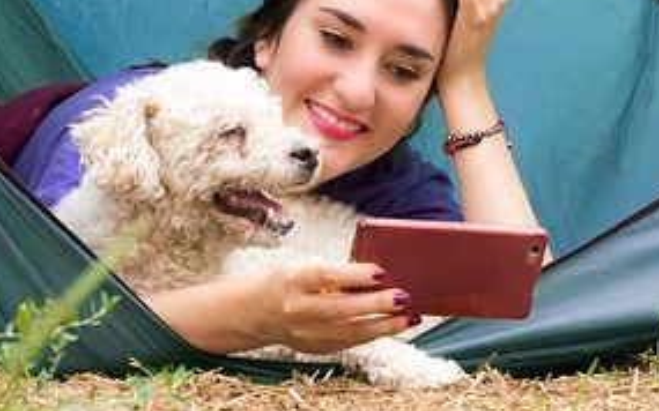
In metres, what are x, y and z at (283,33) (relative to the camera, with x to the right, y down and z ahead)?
(-0.10, -0.37, 3.18)

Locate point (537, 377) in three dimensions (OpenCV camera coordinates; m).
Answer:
(0.41, 0.34, 2.90)

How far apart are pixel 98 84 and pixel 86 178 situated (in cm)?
48

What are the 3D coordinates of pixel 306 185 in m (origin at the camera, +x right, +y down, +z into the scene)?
(-0.04, -0.04, 2.76)

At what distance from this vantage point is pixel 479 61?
3.25 metres

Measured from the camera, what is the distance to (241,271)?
2889 millimetres

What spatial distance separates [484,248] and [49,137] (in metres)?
1.15

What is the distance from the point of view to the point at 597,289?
2961mm

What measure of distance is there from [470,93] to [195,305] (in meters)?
0.91

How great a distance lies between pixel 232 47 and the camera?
11.3 feet

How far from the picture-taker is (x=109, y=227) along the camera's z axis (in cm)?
279

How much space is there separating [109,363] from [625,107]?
1.68m

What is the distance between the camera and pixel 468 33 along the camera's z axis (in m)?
3.18

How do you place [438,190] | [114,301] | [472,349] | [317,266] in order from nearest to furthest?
[114,301], [317,266], [472,349], [438,190]

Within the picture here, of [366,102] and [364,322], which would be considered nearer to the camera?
[364,322]

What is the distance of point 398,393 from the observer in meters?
2.50

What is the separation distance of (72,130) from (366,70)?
2.01ft

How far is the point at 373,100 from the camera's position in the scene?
9.98 feet

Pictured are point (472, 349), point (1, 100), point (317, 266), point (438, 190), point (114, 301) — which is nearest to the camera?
point (114, 301)

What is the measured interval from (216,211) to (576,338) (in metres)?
0.74

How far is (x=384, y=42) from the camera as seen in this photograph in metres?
3.05

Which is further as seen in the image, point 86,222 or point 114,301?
point 86,222

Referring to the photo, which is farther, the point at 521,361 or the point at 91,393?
the point at 521,361
